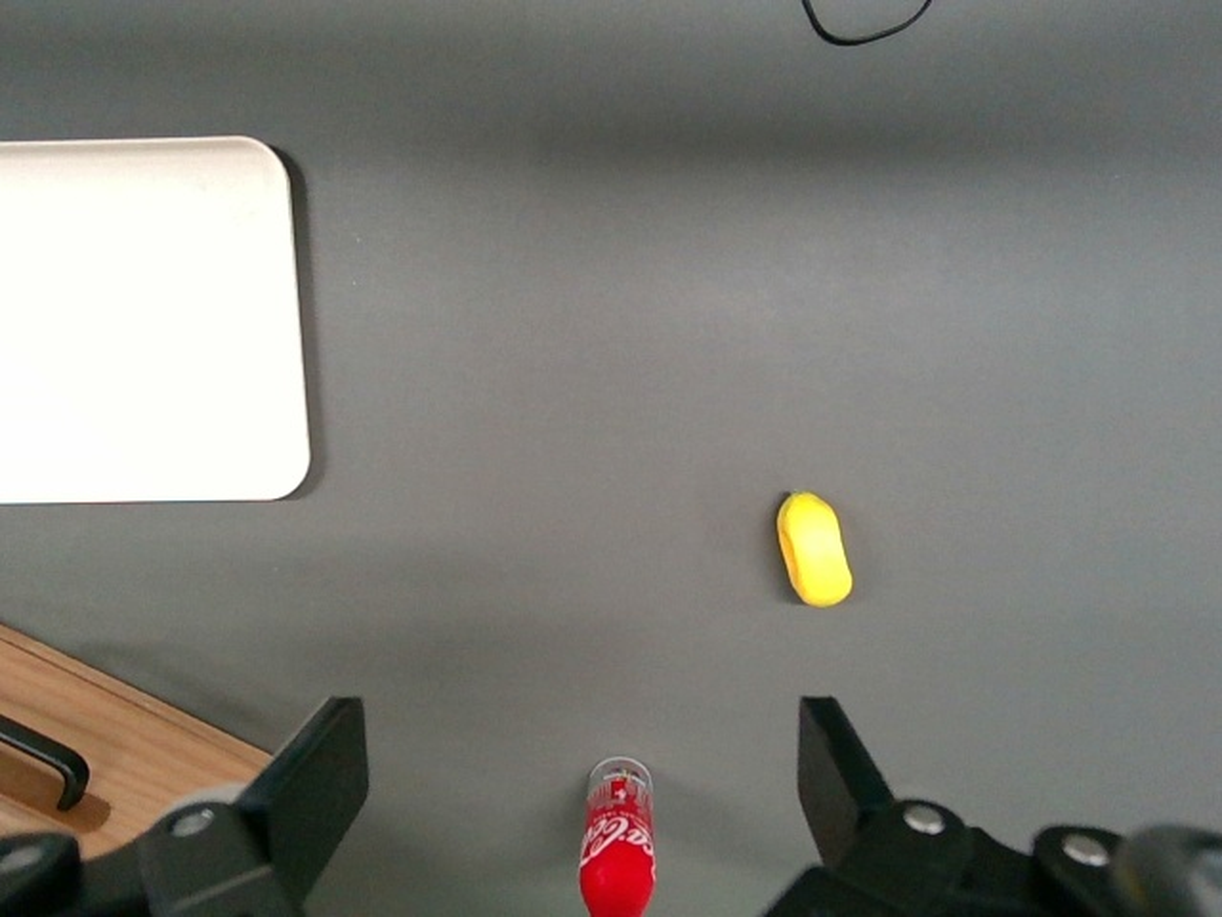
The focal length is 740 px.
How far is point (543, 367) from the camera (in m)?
0.561
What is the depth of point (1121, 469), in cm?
57.4
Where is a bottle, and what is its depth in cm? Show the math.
Pixel: (615, 854)
Edge pixels: (583, 836), (653, 836)
Span in the image = 653 − 583 = 70 px
Physical span ≈ 5.0 cm
Distance = focal length × physical span / span in the image = 740 × 5.0 / 70 = 52.9 cm
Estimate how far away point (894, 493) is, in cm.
57.5
